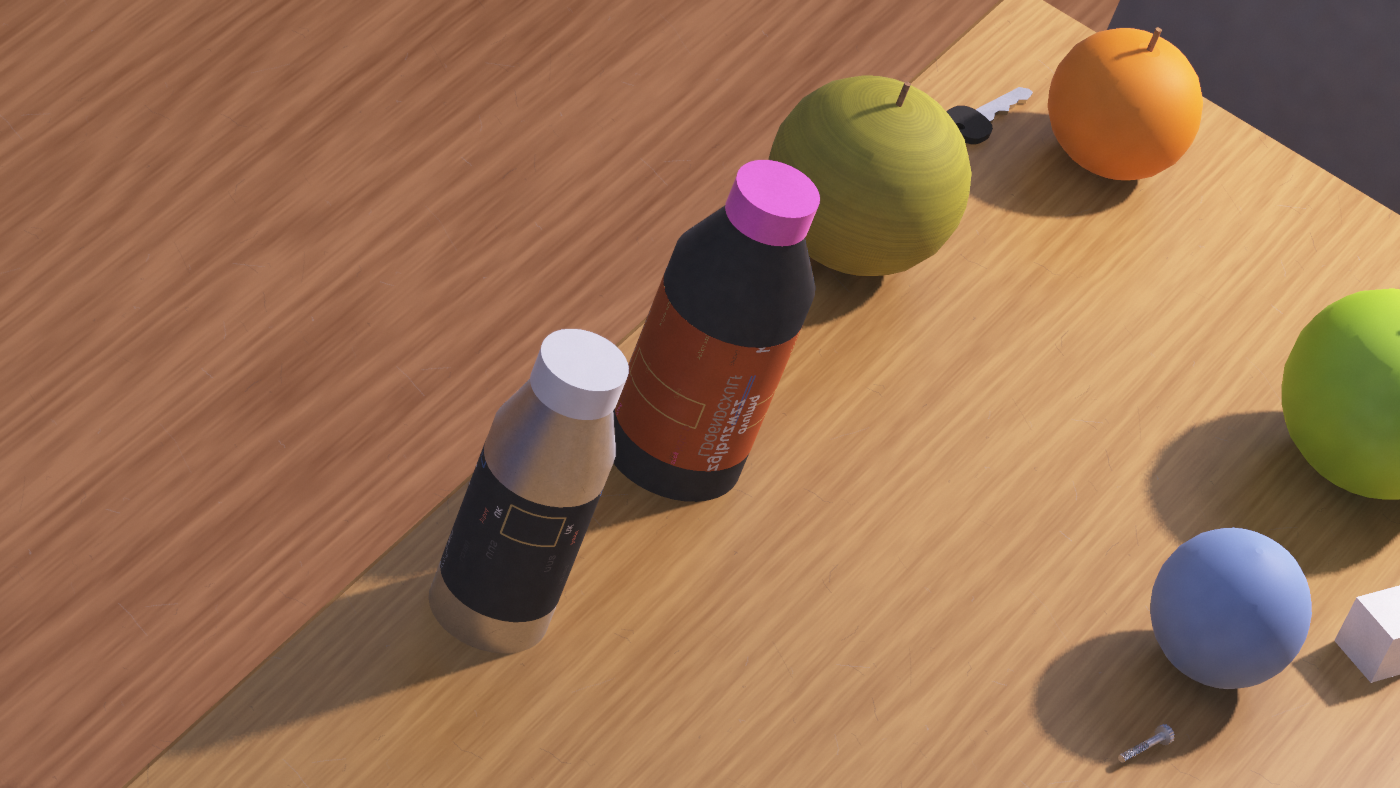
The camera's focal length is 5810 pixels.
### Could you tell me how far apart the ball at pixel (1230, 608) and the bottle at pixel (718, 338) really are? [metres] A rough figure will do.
0.2 m.

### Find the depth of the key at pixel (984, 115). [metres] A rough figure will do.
2.3 m.

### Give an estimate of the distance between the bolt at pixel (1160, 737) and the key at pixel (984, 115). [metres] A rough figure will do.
0.3 m.

